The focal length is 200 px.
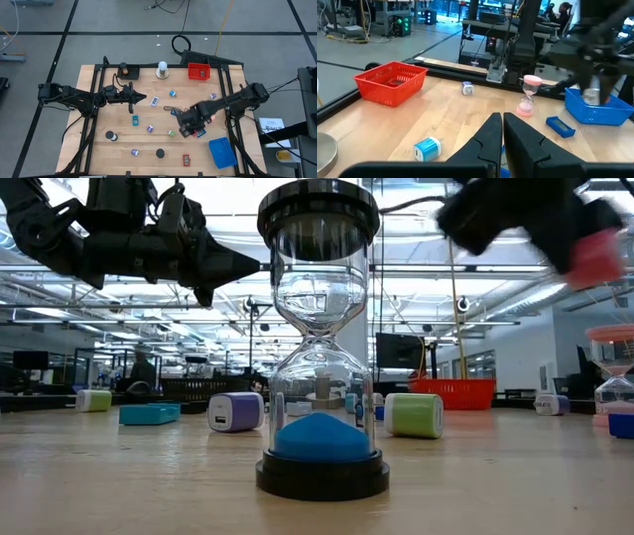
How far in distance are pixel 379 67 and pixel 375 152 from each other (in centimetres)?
26.6

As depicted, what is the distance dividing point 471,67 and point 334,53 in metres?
3.175

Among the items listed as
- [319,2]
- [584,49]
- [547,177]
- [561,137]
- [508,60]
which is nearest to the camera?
[547,177]

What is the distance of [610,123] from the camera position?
50.3 centimetres

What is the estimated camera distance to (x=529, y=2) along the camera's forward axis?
53.1 cm

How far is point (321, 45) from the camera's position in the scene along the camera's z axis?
333.0 cm

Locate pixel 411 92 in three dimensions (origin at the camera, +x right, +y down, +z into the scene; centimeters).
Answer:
(-16.2, 1.0, 51.1)

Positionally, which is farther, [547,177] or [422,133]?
[422,133]

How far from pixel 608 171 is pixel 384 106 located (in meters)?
0.485

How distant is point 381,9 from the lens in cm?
426.4

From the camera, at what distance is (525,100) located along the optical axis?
50.6 centimetres

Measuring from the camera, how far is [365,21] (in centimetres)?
390.4

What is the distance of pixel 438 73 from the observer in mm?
659

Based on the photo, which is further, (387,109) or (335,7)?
(335,7)

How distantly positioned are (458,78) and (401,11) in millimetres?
4382

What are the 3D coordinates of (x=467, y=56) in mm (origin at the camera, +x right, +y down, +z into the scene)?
(-139, -567, 3424)

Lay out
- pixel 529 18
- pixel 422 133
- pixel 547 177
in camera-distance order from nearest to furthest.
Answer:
pixel 547 177, pixel 422 133, pixel 529 18

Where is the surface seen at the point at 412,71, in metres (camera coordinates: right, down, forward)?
(-0.178, -0.050, 0.570)

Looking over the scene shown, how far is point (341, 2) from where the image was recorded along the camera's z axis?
3.686 meters

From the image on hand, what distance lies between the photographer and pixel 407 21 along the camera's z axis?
14.664ft

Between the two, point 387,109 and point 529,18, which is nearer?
point 387,109

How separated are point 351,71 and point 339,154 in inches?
106.47

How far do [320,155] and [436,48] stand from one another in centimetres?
393.4
